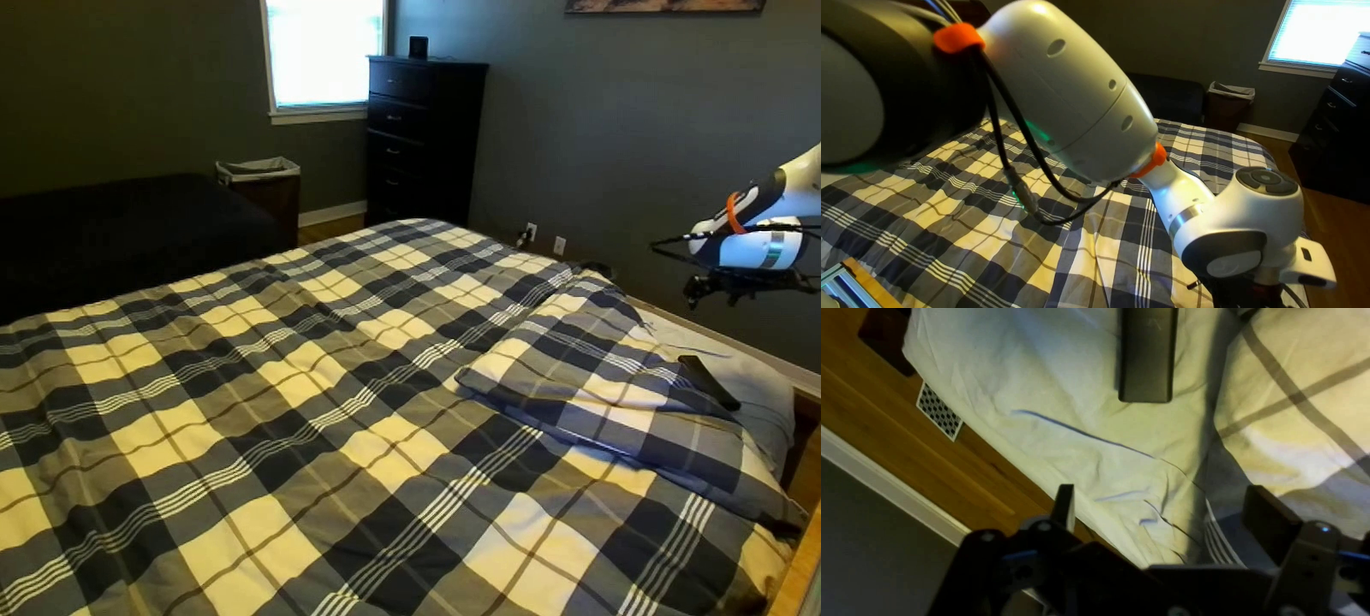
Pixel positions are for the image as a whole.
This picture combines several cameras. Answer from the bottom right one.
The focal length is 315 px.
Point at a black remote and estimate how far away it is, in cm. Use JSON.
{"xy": [1148, 359], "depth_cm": 28.4}
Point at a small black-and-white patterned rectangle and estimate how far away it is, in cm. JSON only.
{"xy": [938, 411], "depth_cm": 118.4}
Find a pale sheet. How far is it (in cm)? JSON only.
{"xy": [1077, 458], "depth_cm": 38.2}
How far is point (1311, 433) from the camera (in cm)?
24.2
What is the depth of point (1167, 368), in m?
0.285
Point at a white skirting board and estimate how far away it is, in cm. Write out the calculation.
Location: (893, 492)
Endpoints: (882, 496), (895, 477)
Apparent size = √((895 - 882)² + (496 - 477)²) = 23 px
Actual size ≈ 10.4 cm
Depth = focal length × actual size / apparent size = 315 × 10.4 / 23 = 142.4 cm
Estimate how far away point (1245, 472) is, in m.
0.289
